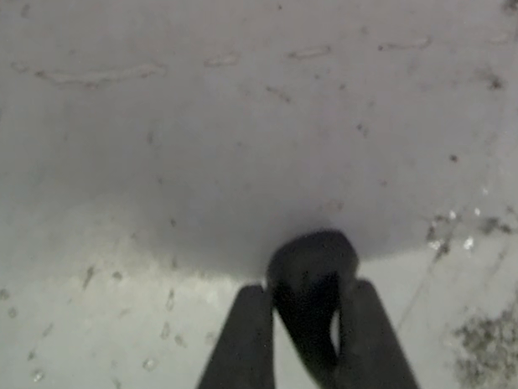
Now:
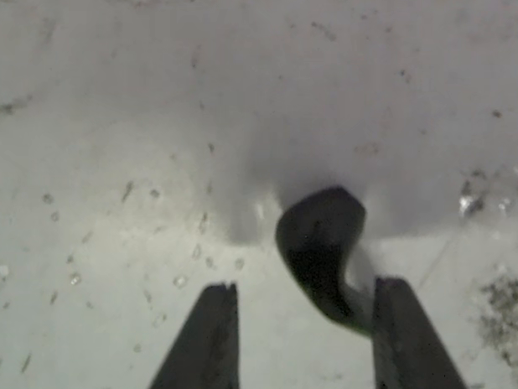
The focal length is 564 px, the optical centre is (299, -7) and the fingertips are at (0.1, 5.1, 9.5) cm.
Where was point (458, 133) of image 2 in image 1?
[419, 181]
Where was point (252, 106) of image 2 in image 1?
[212, 175]
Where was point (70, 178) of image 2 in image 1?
[27, 270]
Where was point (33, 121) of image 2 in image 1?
out of view
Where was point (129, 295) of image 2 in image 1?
[97, 385]
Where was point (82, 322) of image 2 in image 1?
out of view
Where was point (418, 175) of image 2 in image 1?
[383, 226]
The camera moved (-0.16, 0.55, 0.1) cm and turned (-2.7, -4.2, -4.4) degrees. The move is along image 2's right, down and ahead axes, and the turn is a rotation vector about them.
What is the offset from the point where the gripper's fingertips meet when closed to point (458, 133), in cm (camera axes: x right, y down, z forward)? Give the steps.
In image 1: (419, 181)
Lens distortion: small, but non-square pixels can throw off triangulation
Depth by eye ≈ 10.1 cm
Right of the camera ≈ 2.9 cm
Down from the camera ≈ 2.3 cm
From the fingertips = (right, down, depth) − fingertips = (2.9, 2.3, 10.1) − (0.1, 5.1, 9.5) = (2.8, -2.8, 0.6) cm
Would closing now pinch that exact spot? no
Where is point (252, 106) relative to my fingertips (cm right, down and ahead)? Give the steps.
In image 1: (212, 175)
Lens distortion: small, but non-square pixels can throw off triangulation
Depth by eye ≈ 10.0 cm
Right of the camera = (x − centre x) × depth / focal length = (252 − 299) × 10.0 / 564 = -0.8 cm
Down from the camera = (y − centre y) × depth / focal length = (106 − (-7)) × 10.0 / 564 = 2.0 cm
From the fingertips = (right, down, depth) − fingertips = (-0.8, 2.0, 10.0) − (0.1, 5.1, 9.5) = (-0.9, -3.1, 0.5) cm
Would closing now pinch that exact spot? no
